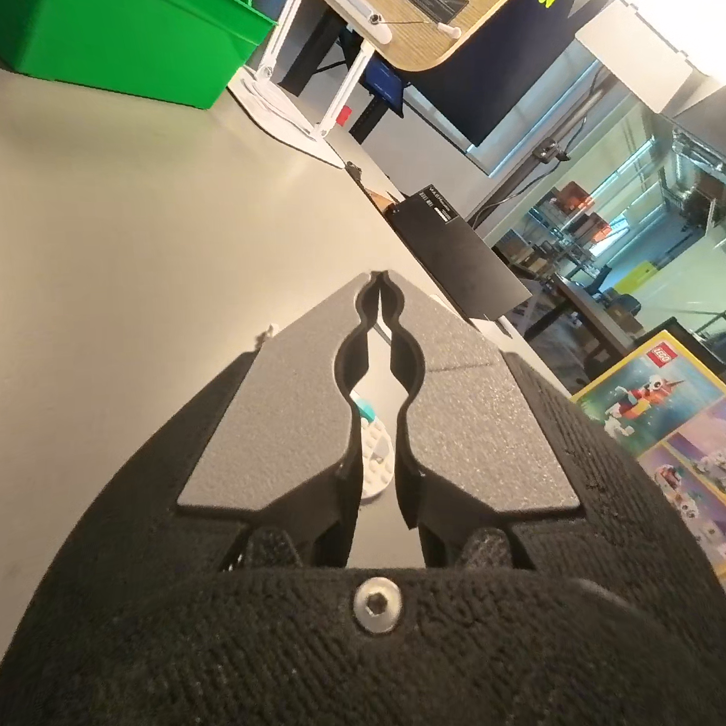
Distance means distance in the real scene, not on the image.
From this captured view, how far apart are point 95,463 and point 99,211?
13.7 centimetres

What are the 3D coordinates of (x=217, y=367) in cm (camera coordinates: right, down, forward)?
(-6.5, 0.0, 20.0)

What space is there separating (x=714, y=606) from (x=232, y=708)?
58 millimetres

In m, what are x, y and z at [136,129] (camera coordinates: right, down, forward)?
(-0.157, -0.166, 0.284)

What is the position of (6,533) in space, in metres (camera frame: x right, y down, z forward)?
(-0.091, 0.042, 0.120)

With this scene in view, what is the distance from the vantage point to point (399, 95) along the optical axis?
1.600 metres

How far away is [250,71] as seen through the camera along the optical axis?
58.7 cm

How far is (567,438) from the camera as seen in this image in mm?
76

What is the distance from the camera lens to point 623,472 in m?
0.071

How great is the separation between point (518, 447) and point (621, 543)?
19mm

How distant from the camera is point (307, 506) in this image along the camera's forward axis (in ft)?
0.237

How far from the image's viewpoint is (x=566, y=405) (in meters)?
0.082

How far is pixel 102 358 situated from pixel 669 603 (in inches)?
7.02

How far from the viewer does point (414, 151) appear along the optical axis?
3965 mm

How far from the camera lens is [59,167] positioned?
21.4 cm

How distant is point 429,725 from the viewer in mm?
46

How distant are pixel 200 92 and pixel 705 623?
45.6cm
